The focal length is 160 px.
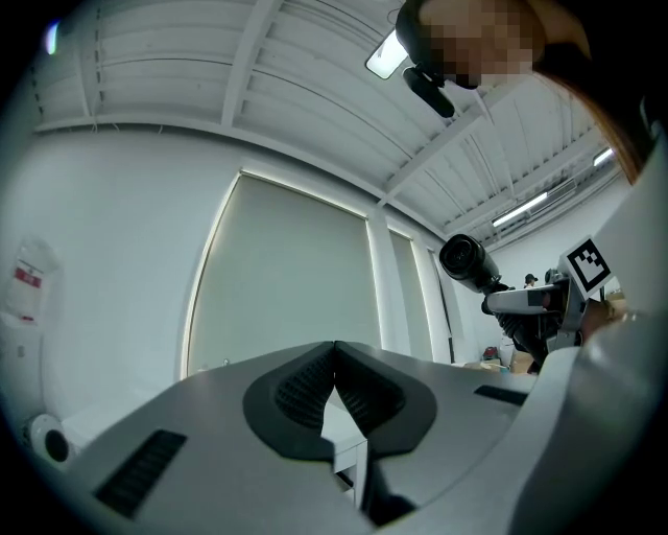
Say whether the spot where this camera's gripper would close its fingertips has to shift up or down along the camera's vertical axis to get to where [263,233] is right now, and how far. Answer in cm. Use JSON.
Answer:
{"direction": "up", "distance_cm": 34.1}

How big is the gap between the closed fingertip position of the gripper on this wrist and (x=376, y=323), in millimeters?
1625

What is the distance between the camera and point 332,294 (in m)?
1.431

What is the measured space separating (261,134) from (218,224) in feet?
3.200

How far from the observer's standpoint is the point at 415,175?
1709 mm

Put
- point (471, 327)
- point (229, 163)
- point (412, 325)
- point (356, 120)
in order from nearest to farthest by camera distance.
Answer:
point (229, 163) < point (356, 120) < point (412, 325) < point (471, 327)

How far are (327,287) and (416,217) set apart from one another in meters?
2.036

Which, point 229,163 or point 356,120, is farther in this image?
point 356,120

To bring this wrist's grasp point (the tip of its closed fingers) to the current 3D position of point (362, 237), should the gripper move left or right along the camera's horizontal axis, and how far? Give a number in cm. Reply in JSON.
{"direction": "right", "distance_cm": 35.8}

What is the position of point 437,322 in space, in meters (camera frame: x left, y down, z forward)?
(-1.607, 0.867, 2.114)

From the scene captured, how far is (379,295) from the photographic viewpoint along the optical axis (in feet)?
5.596

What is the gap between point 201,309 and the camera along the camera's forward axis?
84.4 centimetres

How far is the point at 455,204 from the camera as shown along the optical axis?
7.866ft

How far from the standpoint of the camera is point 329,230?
171.4 cm

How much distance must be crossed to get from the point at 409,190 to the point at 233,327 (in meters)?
2.743

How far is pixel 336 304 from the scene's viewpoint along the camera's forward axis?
141.1 centimetres

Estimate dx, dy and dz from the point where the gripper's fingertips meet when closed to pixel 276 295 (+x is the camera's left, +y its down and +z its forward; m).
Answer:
(0.453, 0.167, 1.048)

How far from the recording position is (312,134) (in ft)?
4.566

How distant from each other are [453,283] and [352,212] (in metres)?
2.553

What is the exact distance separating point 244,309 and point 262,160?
143.3 cm

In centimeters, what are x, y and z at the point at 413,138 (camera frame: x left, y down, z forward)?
(-93.6, -150.7, 143.2)

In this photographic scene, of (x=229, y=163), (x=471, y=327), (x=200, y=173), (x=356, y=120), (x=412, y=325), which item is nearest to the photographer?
(x=200, y=173)

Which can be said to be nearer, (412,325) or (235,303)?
(235,303)

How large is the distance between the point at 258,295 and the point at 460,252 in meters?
1.184

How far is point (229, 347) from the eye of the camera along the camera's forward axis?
84.9 centimetres

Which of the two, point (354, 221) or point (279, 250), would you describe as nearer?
point (279, 250)

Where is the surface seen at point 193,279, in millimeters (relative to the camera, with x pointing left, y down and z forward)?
(896, 83, 808)
